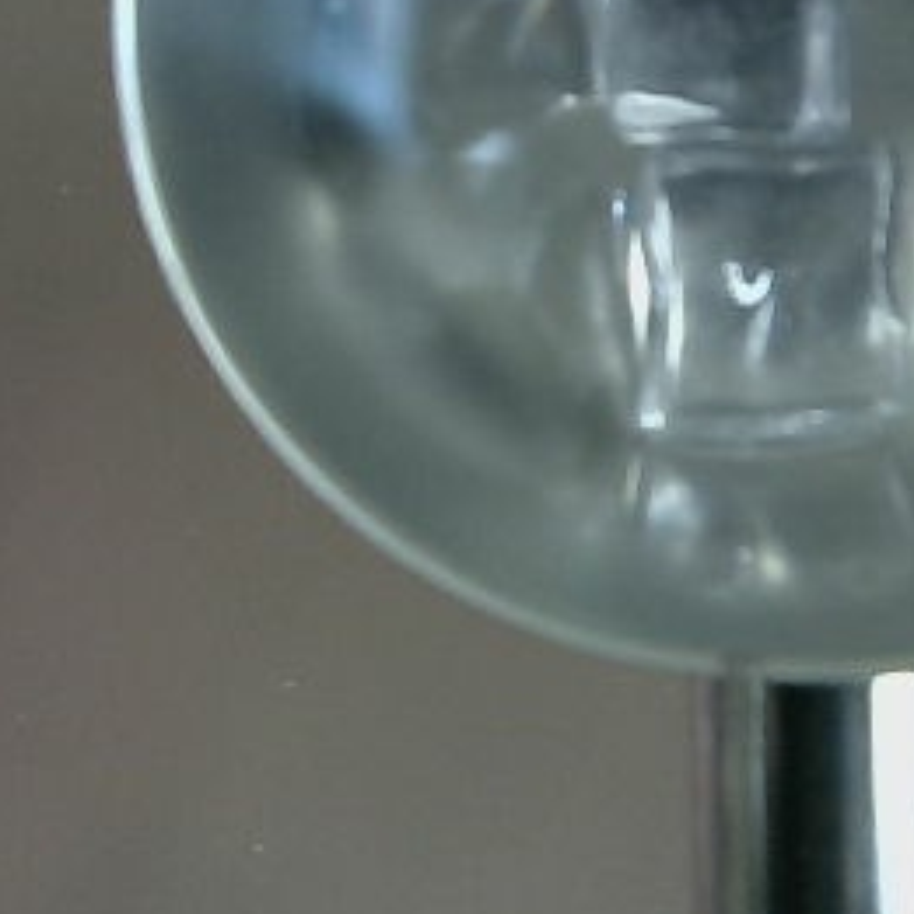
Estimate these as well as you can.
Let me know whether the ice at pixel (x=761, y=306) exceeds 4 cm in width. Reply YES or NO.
NO.
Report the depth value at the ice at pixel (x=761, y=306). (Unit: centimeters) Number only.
10.4
